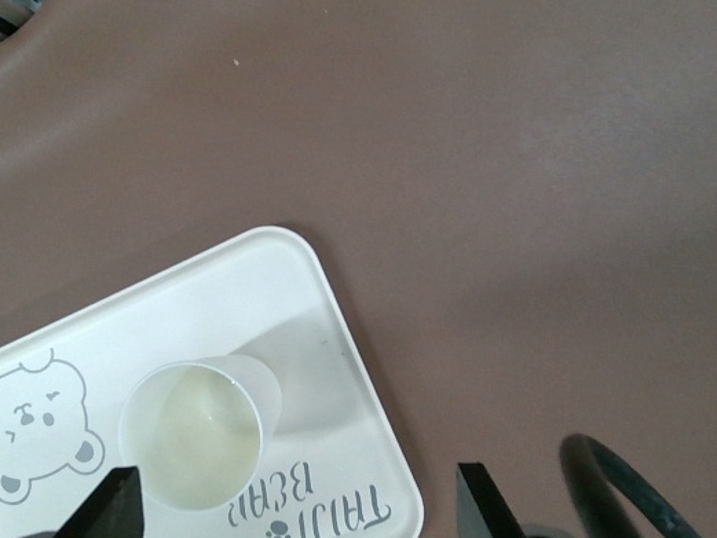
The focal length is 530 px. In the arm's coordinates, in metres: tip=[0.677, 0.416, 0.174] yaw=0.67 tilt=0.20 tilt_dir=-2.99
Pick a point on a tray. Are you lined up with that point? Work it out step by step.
Tray: pixel (328, 511)
Where the gripper would land: (360, 371)
Error right in the image ≈ -0.023 m
Error up in the image ≈ -0.092 m
Image right, in the arm's axes = (cos(yaw), sin(yaw)) = (cos(0.67), sin(0.67)) = (0.784, 0.621)
Image up, in the arm's axes = (-sin(yaw), cos(yaw)) = (-0.621, 0.784)
Move = error right * image right + error up * image up = -0.023 * (0.784, 0.621) + (-0.092) * (-0.621, 0.784) = (0.039, -0.086) m
Target = tip + move = (0.677, 0.416) + (0.039, -0.086) = (0.716, 0.330) m
Distance to move = sqrt(0.039^2 + (-0.086)^2) = 0.094 m
Lined up (within 0.02 m)? 0.094 >= 0.02, so no
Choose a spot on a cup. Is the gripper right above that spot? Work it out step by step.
Cup: pixel (197, 424)
Where the gripper would land: (360, 371)
Error right in the image ≈ -0.104 m
Error up in the image ≈ -0.035 m
Image right, in the arm's axes = (cos(yaw), sin(yaw)) = (cos(0.67), sin(0.67)) = (0.784, 0.621)
Image up, in the arm's axes = (-sin(yaw), cos(yaw)) = (-0.621, 0.784)
Move = error right * image right + error up * image up = -0.104 * (0.784, 0.621) + (-0.035) * (-0.621, 0.784) = (-0.060, -0.092) m
Target = tip + move = (0.677, 0.416) + (-0.060, -0.092) = (0.617, 0.324) m
Distance to move = sqrt((-0.060)^2 + (-0.092)^2) = 0.110 m
Lined up (within 0.02 m)? 0.110 >= 0.02, so no
